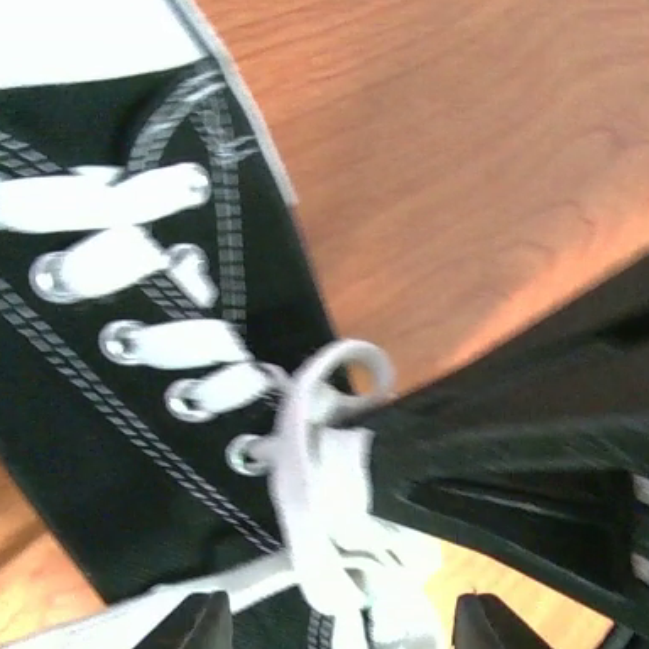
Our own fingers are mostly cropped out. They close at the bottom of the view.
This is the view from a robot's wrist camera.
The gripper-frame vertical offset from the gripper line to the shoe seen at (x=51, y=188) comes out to 2.2 in up.
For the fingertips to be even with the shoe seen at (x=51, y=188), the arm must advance 1.8 in.
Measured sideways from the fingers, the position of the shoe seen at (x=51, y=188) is 2.0 in left.
